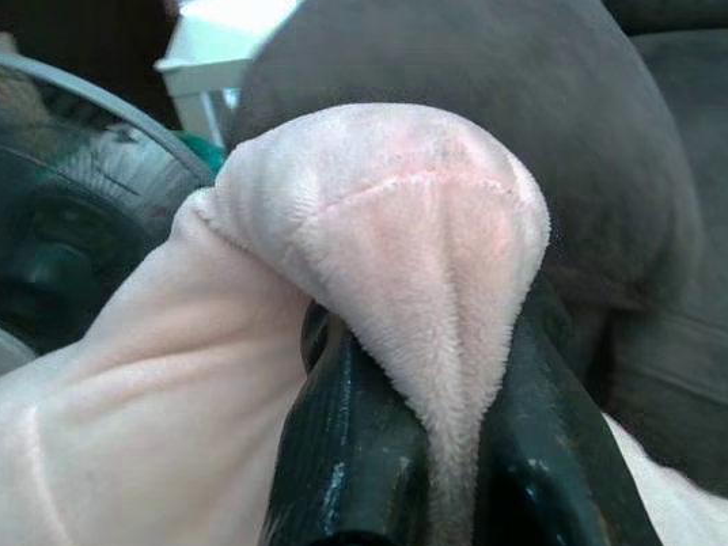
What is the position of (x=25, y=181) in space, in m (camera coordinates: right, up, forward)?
(-0.213, 0.058, 0.351)

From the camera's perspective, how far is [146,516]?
0.115 meters

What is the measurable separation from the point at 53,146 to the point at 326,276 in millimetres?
346

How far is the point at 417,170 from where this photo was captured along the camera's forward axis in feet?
0.201

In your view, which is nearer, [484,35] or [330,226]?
[330,226]

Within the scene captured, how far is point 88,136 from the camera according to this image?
1.110 feet

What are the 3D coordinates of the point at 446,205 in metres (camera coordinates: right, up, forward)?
(0.009, 0.007, 0.060)

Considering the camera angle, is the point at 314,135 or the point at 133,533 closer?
the point at 314,135

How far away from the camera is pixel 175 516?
0.115 m

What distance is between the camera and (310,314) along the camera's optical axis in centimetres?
8.7

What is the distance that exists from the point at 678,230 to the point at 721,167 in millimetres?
161

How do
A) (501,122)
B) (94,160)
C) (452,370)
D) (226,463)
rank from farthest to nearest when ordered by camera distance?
(94,160) → (501,122) → (226,463) → (452,370)

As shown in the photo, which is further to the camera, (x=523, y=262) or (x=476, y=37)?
(x=476, y=37)

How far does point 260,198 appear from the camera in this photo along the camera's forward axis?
0.076 m

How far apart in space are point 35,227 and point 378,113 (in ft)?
1.215

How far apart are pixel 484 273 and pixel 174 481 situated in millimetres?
86

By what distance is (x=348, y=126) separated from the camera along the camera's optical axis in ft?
0.238

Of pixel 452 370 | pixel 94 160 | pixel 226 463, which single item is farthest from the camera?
pixel 94 160

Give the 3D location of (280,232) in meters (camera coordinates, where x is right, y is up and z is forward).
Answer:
(-0.010, 0.005, 0.066)

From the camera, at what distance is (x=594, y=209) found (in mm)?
249

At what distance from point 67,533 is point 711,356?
0.338 meters

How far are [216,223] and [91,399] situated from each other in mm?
48

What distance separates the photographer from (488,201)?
62 mm
